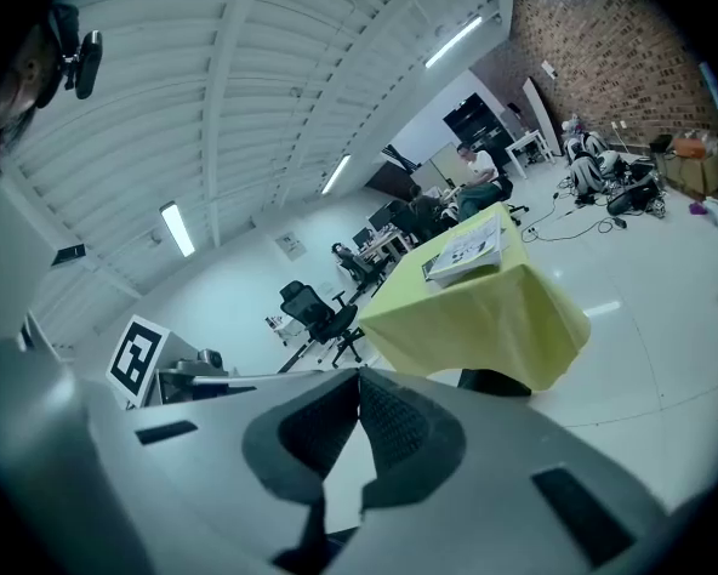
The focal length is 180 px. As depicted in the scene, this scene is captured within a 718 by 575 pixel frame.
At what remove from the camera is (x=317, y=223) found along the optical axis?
4.283 m

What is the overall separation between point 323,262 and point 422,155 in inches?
239.41

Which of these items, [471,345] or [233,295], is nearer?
[471,345]

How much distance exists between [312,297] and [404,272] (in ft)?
5.734

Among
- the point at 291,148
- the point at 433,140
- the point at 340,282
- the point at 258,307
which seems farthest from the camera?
the point at 433,140

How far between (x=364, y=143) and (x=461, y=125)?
517.3 centimetres

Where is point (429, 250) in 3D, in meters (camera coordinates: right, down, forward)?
(0.345, -0.179, 0.848)

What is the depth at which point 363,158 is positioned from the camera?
4.136 m

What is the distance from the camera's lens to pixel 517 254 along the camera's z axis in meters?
0.338

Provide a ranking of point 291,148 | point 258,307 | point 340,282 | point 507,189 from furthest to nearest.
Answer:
point 340,282, point 258,307, point 291,148, point 507,189

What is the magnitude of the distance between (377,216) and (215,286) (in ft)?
11.524

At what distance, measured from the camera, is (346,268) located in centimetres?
419.2

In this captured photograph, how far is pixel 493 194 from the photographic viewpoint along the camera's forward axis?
179.5 centimetres

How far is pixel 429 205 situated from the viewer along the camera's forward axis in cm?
232.2

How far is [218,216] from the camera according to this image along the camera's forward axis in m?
2.622

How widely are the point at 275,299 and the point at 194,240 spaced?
1.861m

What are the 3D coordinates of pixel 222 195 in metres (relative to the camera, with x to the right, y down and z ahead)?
(-1.906, -1.269, 2.036)

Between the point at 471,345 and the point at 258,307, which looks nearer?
the point at 471,345

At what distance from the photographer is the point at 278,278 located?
3.451 meters

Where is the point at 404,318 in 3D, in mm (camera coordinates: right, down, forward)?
(148, 101, 584)

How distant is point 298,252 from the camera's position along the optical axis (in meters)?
3.803

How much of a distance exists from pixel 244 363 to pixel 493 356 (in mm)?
3487

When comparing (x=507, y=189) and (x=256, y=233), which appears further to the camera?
(x=256, y=233)
